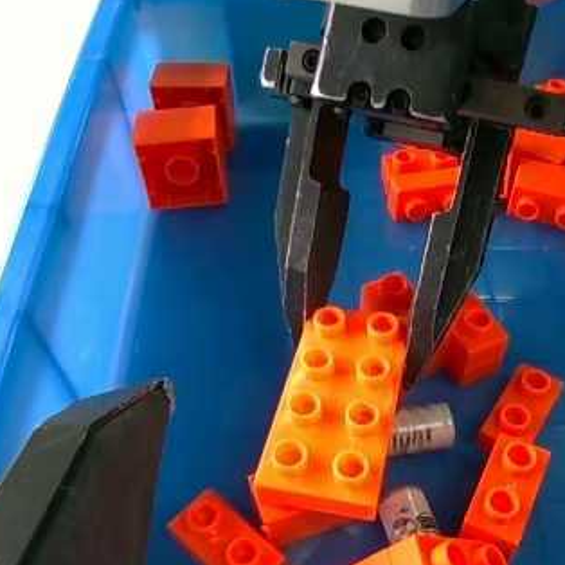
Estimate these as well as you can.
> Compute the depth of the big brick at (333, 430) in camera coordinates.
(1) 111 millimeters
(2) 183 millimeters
2
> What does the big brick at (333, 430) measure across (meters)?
0.029 meters
